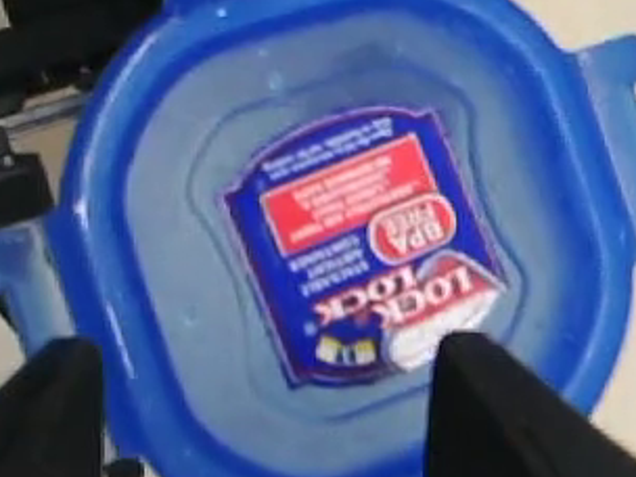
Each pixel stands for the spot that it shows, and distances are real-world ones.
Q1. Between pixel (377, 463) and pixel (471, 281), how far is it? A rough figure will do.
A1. 3 cm

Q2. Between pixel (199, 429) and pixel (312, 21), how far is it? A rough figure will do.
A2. 6 cm

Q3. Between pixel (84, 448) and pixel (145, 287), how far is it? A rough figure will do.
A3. 4 cm

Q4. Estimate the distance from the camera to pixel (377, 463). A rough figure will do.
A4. 15 cm

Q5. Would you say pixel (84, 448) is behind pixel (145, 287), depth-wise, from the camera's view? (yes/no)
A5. no

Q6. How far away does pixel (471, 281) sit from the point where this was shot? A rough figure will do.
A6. 16 cm

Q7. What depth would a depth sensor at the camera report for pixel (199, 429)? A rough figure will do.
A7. 15 cm

